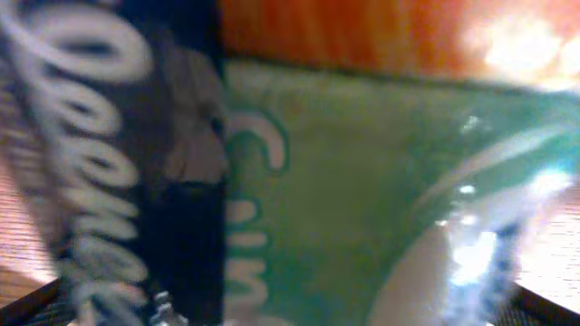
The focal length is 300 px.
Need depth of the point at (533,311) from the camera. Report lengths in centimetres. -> 5.8 cm
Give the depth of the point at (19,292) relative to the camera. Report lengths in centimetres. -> 12.4 cm
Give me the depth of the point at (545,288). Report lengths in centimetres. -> 11.6 cm
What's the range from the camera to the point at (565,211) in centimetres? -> 10.0 cm
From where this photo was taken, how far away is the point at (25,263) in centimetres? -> 11.7 cm
